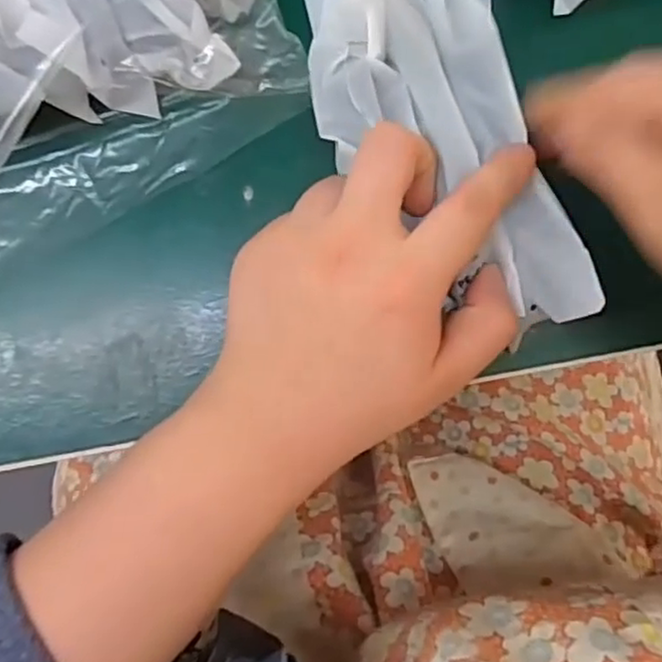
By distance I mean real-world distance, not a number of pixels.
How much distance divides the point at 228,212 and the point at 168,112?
0.158 ft

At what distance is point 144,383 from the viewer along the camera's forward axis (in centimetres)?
26.9

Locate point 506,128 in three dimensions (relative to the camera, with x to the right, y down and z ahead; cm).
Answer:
(6.6, -7.6, 23.2)

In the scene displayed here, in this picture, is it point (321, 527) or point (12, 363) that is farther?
point (321, 527)

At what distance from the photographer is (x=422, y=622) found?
0.857 ft

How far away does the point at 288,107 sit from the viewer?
0.26 m

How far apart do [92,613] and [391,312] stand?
0.13m

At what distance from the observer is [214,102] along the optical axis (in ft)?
0.88

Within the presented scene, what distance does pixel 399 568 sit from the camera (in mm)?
343

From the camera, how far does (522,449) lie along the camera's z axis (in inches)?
17.24

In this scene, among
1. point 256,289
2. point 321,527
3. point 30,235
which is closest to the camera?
point 256,289

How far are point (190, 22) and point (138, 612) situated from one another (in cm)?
20.4

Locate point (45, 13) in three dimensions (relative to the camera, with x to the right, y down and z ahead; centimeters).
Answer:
(-9.6, -11.0, 22.7)

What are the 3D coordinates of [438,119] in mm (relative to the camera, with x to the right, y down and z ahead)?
(40, -78, 231)

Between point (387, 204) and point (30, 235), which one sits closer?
point (387, 204)

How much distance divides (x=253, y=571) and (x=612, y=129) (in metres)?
0.27

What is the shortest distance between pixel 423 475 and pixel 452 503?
0.02 meters

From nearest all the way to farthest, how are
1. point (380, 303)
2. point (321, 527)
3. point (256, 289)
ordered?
point (380, 303)
point (256, 289)
point (321, 527)

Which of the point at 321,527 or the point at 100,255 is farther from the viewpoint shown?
the point at 321,527

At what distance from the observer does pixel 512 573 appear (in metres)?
0.34

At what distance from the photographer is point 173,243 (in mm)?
269

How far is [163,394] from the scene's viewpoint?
26.8cm

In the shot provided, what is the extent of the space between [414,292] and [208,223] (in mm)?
99
